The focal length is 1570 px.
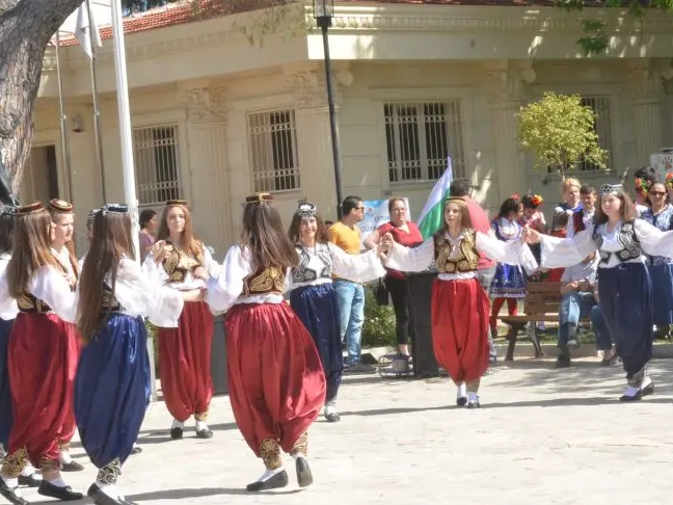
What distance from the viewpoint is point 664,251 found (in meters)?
12.1

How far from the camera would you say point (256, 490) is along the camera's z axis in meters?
8.77

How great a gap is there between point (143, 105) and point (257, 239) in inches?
701

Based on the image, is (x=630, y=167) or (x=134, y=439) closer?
(x=134, y=439)

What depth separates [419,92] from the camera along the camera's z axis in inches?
975

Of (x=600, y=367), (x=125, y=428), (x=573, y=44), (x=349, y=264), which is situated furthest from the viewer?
(x=573, y=44)

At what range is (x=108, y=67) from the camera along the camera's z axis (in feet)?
86.6

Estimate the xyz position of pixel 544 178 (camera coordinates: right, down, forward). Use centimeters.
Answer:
(341, -122, 2565)

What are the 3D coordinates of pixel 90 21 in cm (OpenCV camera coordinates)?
(-342, -322, 2192)

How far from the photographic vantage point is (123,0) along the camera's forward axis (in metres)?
39.9

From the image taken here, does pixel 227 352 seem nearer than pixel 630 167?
Yes

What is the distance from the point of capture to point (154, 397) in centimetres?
1416

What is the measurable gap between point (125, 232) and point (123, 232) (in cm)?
2

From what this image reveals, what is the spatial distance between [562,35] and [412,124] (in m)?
2.88

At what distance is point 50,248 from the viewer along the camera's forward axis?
28.7 feet

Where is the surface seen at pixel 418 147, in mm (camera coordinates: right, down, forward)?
(1303, -1685, 25045)

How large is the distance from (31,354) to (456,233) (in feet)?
14.4

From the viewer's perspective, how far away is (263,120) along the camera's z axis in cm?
2521

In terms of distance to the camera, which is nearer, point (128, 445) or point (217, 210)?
point (128, 445)

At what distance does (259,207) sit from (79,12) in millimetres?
11949

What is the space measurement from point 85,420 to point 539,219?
9.86 metres

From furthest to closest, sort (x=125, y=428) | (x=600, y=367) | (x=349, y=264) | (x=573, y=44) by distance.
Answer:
(x=573, y=44)
(x=600, y=367)
(x=349, y=264)
(x=125, y=428)

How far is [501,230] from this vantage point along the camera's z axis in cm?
1582
